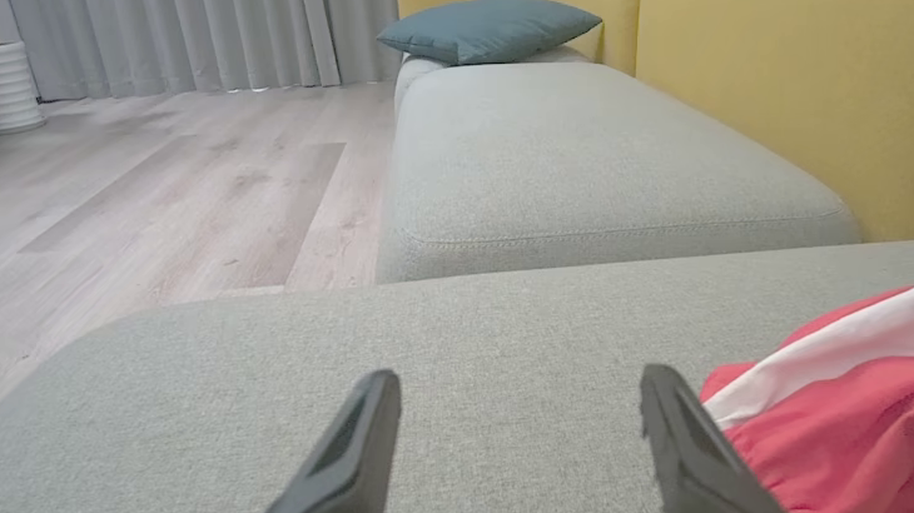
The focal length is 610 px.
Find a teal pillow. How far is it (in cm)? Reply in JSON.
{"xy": [502, 26], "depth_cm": 160.6}
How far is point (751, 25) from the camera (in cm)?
98.3
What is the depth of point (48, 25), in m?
3.17
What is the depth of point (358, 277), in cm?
132.8
